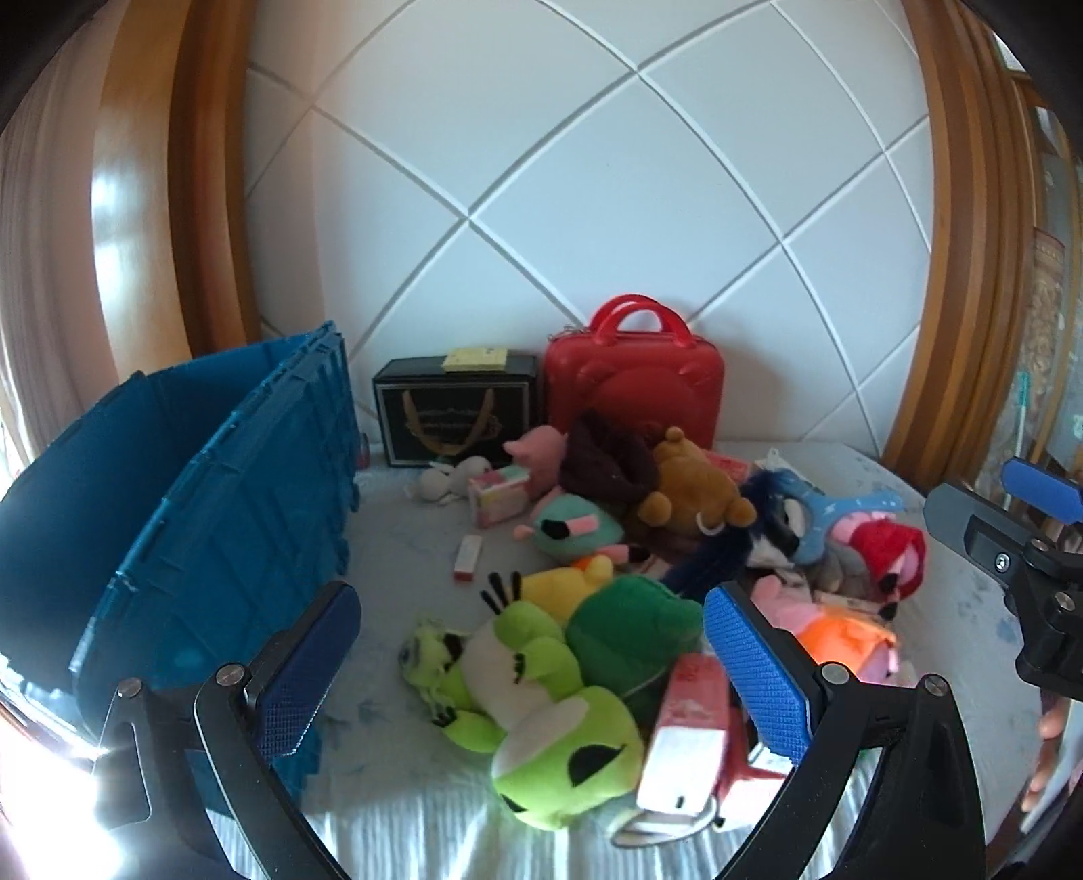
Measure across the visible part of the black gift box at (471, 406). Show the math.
Real size ≈ 28.9 cm
Edge pixels: (375, 410), (541, 404)
Size in pixels = √((541 − 375)² + (410 − 404)²) = 166 px
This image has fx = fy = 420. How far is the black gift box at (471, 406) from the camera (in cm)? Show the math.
Distance = focal length × real size / size in pixels = 420 × 28.9 / 166 = 73.1 cm
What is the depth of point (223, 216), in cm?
49.0
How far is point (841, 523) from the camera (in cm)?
49.2
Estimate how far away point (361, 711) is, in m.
0.362
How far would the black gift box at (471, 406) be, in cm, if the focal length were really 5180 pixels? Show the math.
Distance = focal length × real size / size in pixels = 5180 × 28.9 / 166 = 901.8 cm
